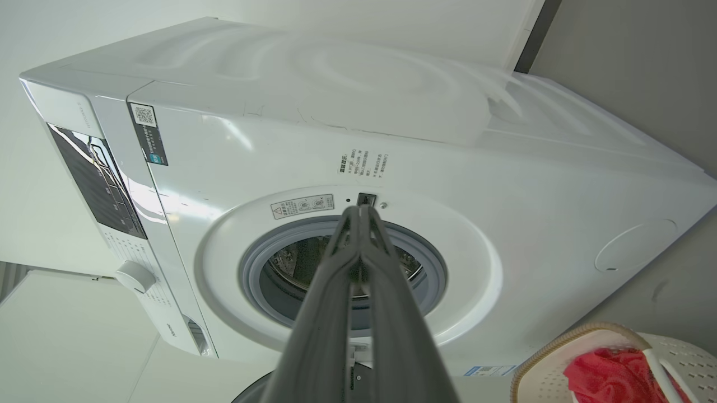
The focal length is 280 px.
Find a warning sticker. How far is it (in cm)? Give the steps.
Location: (315, 203)
Edges: (272, 211), (333, 200)
Apparent size = √((333 - 272)² + (211 - 200)²) = 62 px
Physical size ≈ 8.1 cm
Depth = focal length · physical size / apparent size = 280 · 8.1 / 62 = 36.6 cm
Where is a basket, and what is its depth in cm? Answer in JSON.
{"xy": [539, 387], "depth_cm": 49.0}
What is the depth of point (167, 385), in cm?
95.4
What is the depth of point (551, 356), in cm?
44.0
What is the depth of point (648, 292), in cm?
42.0
